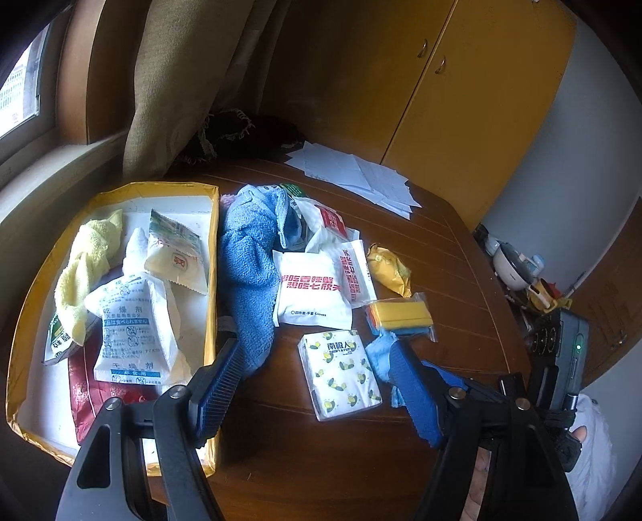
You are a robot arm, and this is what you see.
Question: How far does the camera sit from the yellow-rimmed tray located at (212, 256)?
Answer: 19.0 cm

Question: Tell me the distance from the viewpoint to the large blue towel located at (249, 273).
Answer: 21.7 cm

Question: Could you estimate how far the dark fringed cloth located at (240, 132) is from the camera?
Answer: 44.0 cm

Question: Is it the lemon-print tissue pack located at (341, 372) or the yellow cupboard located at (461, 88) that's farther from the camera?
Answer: The yellow cupboard

